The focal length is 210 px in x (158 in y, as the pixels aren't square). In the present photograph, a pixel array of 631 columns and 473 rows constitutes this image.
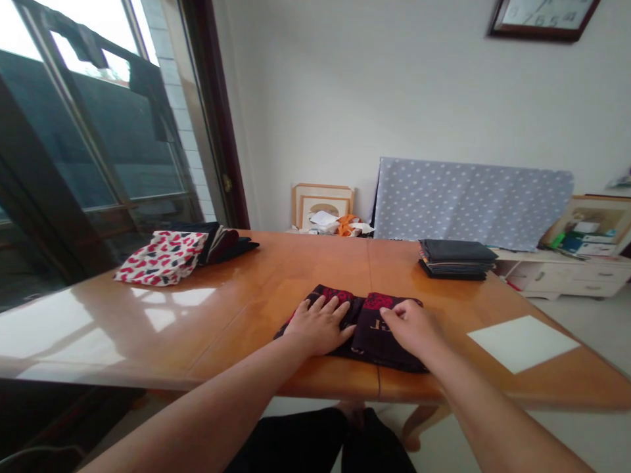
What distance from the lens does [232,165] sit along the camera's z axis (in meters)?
1.475

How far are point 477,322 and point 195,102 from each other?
1.762 m

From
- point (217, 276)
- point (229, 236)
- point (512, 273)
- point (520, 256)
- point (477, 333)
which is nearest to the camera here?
point (477, 333)

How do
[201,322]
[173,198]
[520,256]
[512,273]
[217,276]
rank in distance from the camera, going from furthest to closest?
1. [173,198]
2. [512,273]
3. [520,256]
4. [217,276]
5. [201,322]

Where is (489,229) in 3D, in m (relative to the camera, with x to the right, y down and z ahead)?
(1.311, -0.073, 1.373)

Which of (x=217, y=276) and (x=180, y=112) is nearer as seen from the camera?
(x=217, y=276)

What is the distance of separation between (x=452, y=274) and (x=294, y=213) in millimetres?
1464

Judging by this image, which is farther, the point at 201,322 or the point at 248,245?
the point at 248,245

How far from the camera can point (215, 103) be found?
1.271 meters

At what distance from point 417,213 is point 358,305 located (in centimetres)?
121.1

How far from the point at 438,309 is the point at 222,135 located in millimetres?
1581

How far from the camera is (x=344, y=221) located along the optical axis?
5.023 ft

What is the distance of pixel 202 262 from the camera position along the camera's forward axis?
719mm

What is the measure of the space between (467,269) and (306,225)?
1363mm

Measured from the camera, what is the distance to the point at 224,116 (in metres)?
1.329

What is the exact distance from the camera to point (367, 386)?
1.003 feet

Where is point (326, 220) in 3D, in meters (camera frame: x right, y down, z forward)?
(0.094, -0.160, 1.612)

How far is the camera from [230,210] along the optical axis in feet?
5.343

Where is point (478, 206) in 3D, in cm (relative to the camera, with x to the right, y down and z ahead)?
(115.6, -29.0, 131.4)

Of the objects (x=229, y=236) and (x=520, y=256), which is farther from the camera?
(x=520, y=256)

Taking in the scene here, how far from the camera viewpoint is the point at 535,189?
1.199m

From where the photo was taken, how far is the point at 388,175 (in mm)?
1316

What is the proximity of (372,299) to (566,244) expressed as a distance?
215.9 centimetres
